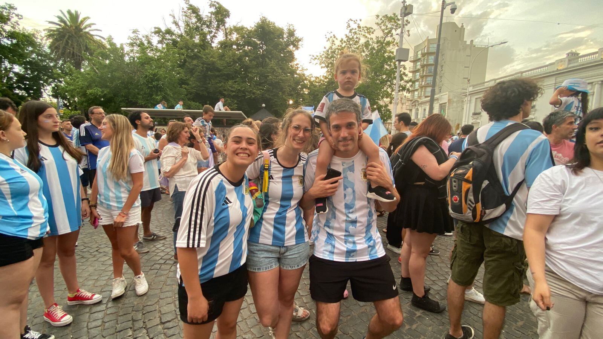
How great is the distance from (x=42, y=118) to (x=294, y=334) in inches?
132

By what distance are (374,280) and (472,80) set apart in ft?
217

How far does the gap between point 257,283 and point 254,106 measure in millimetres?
25343

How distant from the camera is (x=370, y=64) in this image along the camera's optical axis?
2119 cm

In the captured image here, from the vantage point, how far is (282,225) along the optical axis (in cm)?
204

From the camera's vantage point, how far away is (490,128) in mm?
2277

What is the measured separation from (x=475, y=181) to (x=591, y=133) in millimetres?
698

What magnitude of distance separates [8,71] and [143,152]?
31.1 metres

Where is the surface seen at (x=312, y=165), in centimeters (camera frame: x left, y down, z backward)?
(-9, -3, -220)

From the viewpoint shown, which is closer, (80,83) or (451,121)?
(80,83)

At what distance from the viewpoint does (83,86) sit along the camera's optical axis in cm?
1853

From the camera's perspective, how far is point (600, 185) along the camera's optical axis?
4.88 feet

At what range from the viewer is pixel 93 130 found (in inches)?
214

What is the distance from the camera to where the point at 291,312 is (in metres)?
2.21

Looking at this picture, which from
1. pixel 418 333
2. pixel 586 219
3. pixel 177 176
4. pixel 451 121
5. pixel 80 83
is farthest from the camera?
pixel 451 121

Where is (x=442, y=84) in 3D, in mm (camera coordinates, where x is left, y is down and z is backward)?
(-29327, -17737, -51812)

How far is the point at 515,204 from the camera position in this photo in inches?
80.0

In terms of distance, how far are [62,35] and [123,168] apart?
45003 millimetres

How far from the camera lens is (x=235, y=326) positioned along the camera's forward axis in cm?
193

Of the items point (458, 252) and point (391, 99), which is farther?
point (391, 99)

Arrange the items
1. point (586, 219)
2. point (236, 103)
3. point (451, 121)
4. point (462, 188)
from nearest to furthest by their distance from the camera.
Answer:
point (586, 219) < point (462, 188) < point (236, 103) < point (451, 121)

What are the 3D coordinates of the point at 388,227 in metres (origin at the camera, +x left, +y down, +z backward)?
(-1.55, 1.03, -4.45)
